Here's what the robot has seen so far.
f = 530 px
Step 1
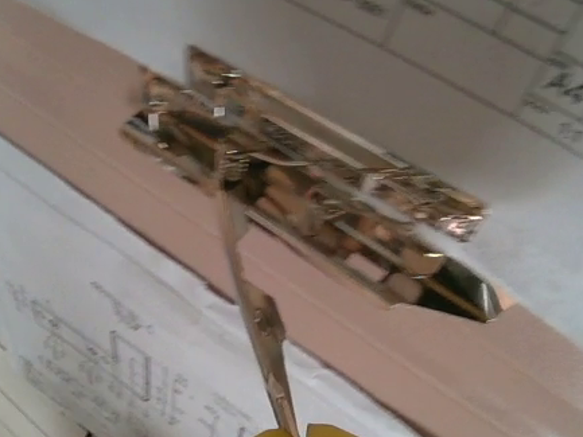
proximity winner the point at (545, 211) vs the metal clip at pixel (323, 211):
The point at (545, 211)
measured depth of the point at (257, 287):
0.146 m
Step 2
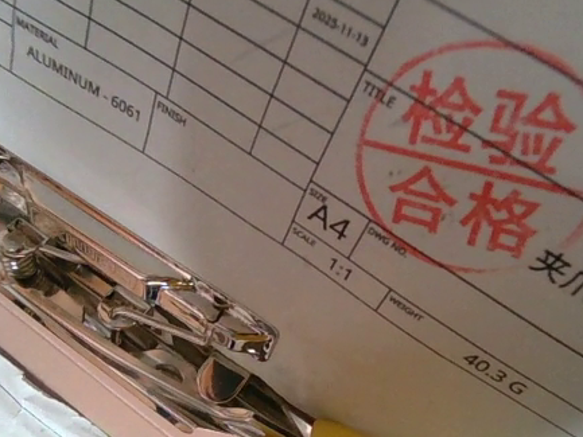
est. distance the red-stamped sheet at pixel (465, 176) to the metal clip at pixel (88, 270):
0.077 m
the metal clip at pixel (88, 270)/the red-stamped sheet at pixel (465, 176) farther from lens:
The metal clip
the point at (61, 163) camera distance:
0.093 m
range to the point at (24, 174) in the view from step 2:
0.101 m
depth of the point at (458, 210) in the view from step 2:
0.061 m
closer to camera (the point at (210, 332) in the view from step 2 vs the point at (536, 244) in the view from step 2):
The point at (536, 244) in the view from step 2
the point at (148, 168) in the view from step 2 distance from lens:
0.083 m
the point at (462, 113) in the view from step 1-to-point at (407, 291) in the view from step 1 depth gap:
0.023 m
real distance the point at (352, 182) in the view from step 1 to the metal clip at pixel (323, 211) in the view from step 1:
0.010 m
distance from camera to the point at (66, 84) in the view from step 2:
0.083 m
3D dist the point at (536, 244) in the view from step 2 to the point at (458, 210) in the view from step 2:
0.010 m
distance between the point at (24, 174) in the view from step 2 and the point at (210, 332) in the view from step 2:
0.047 m
